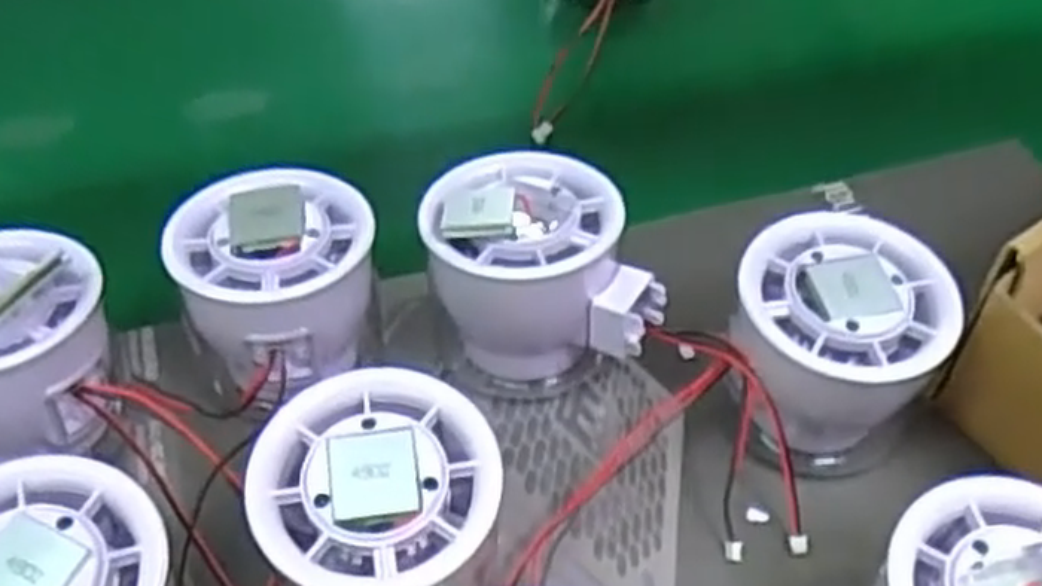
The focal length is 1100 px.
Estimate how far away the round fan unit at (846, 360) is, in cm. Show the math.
Endpoints: (846, 210), (846, 474)
Physical size ≈ 7.5 cm
Size in the image = 474 - 210 = 264 px
Depth = focal length * physical size / size in the image = 1100 * 7.5 / 264 = 31.2 cm
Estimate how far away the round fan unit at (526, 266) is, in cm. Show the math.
Endpoints: (433, 288), (665, 288)
Physical size ≈ 6.9 cm
Size in the image = 665 - 433 = 232 px
Depth = focal length * physical size / size in the image = 1100 * 6.9 / 232 = 32.7 cm
